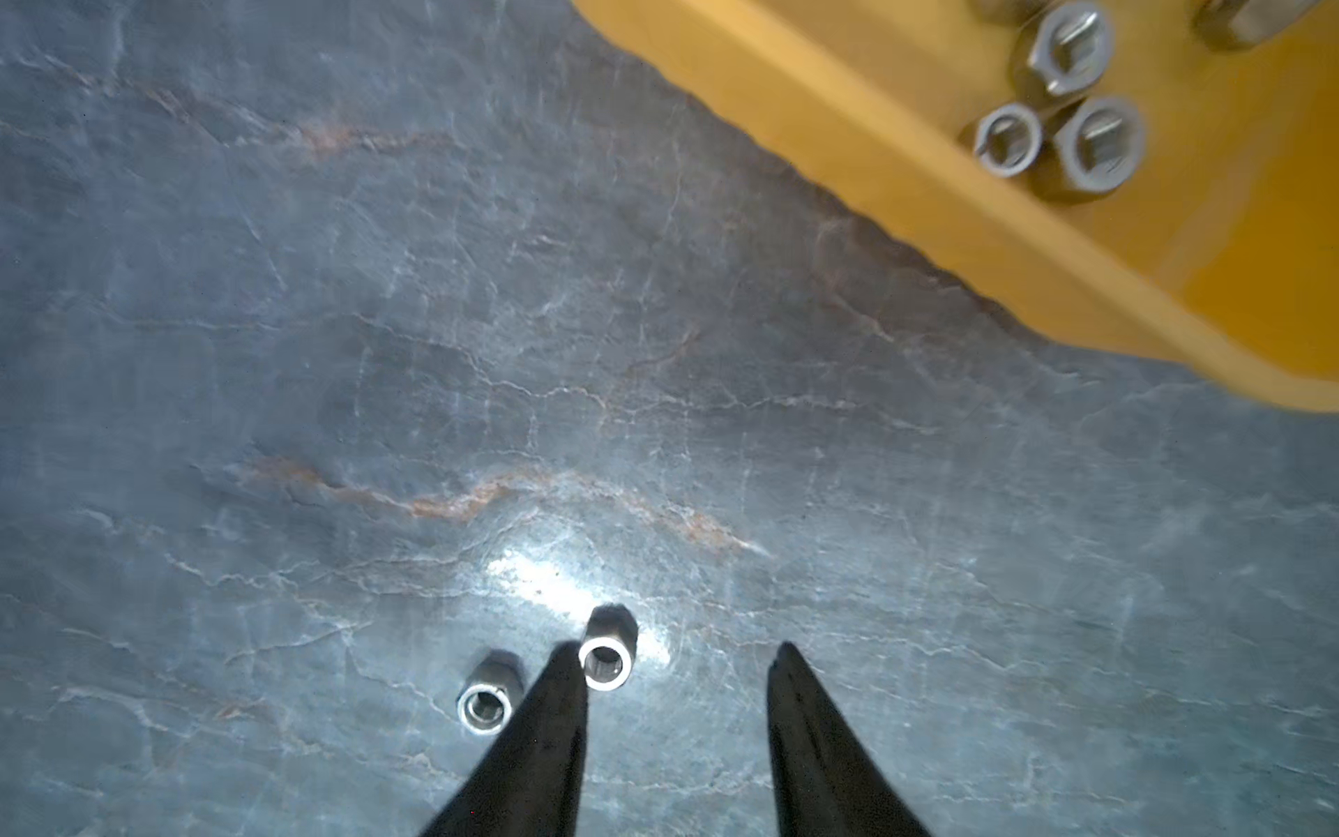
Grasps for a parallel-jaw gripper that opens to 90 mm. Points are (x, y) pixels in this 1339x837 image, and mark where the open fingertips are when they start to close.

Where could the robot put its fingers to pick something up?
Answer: [[578, 579], [651, 713]]

